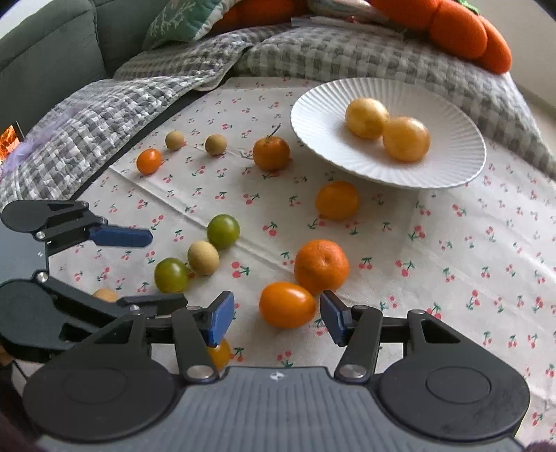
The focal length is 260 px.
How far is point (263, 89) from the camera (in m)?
0.376
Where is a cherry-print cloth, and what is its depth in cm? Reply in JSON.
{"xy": [469, 255], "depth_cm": 18.2}
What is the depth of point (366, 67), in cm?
31.6
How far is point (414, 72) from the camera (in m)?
0.284
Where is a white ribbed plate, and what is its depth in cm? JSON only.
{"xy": [454, 159], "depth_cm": 20.3}
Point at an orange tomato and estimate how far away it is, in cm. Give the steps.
Pixel: (286, 305)
Edge pixels: (284, 328), (291, 283)
Size in pixels = √((291 - 284)² + (328 - 283)²) = 46 px
Real size ≈ 2.9 cm
Depth = focal length · real size / size in pixels = 260 · 2.9 / 46 = 16.4 cm
